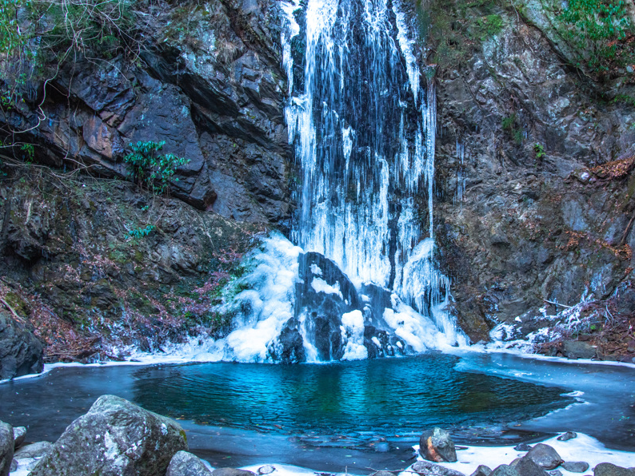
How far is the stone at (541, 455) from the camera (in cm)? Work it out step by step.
Endpoints: (532, 447), (558, 466)
Real size ~ 23.8 cm
Size in pixels = sqrt((558 - 532)**2 + (466 - 447)**2) = 32 px
Focal length ~ 530 px
Distance from the camera = focal length * real size / size in pixels = 530 * 23.8 / 32 = 394.2 cm
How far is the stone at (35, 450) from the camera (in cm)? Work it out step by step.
Endpoints: (14, 452), (51, 447)
Real size ~ 28.6 cm
Size in pixels = sqrt((51 - 14)**2 + (452 - 447)**2) = 37 px
Distance from the camera = focal length * real size / size in pixels = 530 * 28.6 / 37 = 409.7 cm
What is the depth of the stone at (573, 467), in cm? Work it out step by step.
Endpoints: (561, 466), (589, 466)
Real size ~ 20.2 cm
Size in pixels = 589 - 561 = 28 px
Distance from the camera = focal length * real size / size in pixels = 530 * 20.2 / 28 = 382.4 cm
